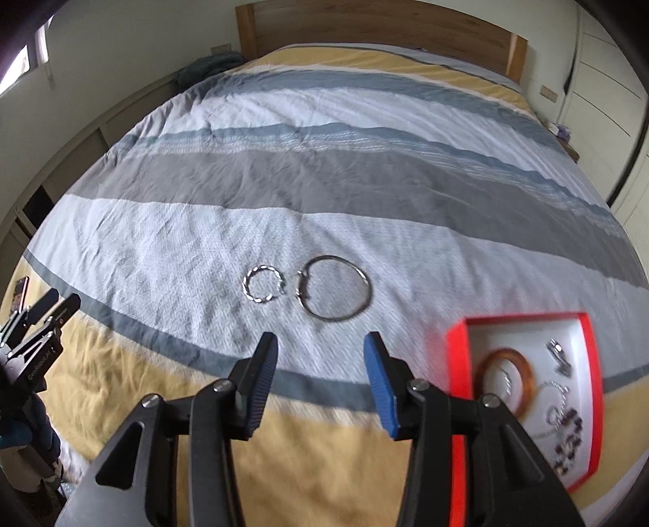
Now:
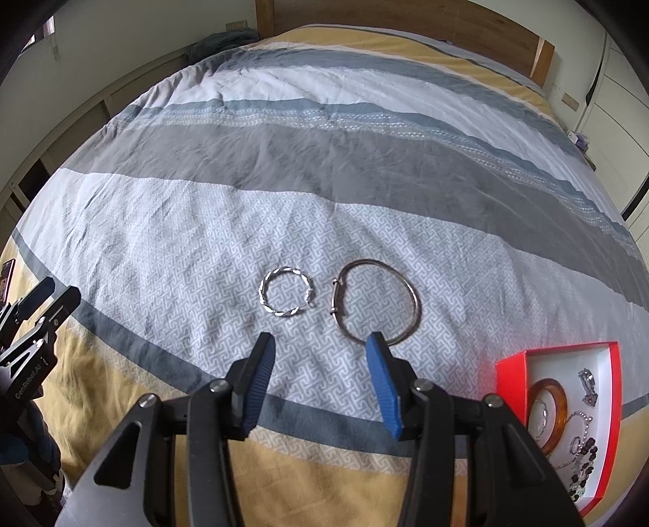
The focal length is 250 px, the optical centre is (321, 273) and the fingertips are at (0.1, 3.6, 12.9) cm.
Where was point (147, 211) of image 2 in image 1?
[152, 230]
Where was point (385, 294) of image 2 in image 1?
[340, 281]
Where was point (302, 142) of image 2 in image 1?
[278, 164]
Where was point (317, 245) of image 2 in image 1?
[287, 247]
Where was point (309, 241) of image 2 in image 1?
[280, 245]
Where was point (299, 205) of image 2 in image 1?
[273, 218]
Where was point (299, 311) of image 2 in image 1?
[273, 297]
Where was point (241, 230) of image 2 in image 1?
[229, 240]
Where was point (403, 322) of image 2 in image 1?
[356, 302]
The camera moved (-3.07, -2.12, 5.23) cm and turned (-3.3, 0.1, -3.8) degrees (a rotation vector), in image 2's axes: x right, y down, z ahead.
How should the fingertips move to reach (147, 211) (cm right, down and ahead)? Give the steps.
In image 1: (152, 230)
Lens distortion: too large to triangulate
Estimated depth ≈ 23.0 cm
Right of the camera ≈ -20.1 cm
Down from the camera ≈ -7.1 cm
From the fingertips = (right, down, depth) - fingertips = (-20.1, -7.1, 23.0) - (0.1, 3.6, 12.9) = (-20.2, -10.7, 10.1) cm
Would closing now pinch that exact spot? no
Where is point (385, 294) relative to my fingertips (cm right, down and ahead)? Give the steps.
In image 1: (340, 281)
Lens distortion: small
Without the rotation = (340, 281) rotated by (3.3, -0.1, 3.8) degrees = (339, 268)
Parallax in x = 339 - 385 = -46 px
Pixels from centre = 339 - 321 = 18 px
Depth = (focal length · move right - pixels from centre · move ahead) / parallax = (250 · (-3.07) - 18 · 5.23) / (-46) = (-767.5 - 94.14) / (-46) = -861.64 / (-46) = 18.7 cm
Right of the camera = (x - centre x) · depth / focal length = (385 - 321) · 18.7 / 250 = 4.8 cm
Down from the camera = (y - centre y) · depth / focal length = (294 - 273) · 18.7 / 250 = 1.6 cm
From the fingertips = (right, down, depth) - fingertips = (4.8, 1.6, 18.7) - (0.1, 3.6, 12.9) = (4.7, -2.0, 5.8) cm
Would closing now pinch that exact spot? no
